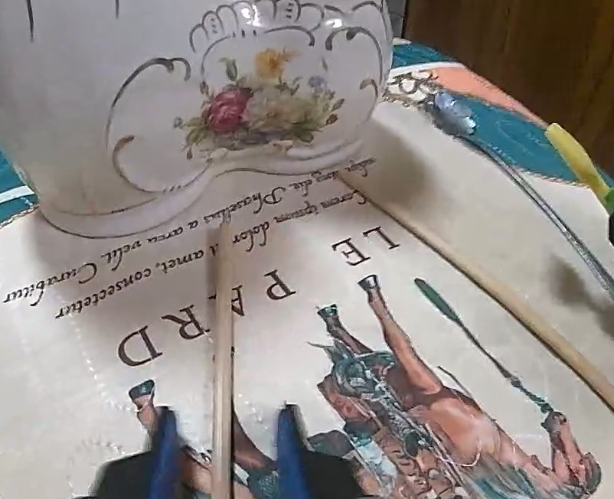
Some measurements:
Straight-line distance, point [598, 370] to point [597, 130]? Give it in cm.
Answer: 43.8 cm
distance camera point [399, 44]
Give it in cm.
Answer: 33.8 cm
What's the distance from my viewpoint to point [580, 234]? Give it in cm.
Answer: 20.3 cm
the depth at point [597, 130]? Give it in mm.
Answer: 467 mm
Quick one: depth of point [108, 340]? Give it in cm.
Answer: 13.9 cm
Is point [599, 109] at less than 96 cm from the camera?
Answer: Yes
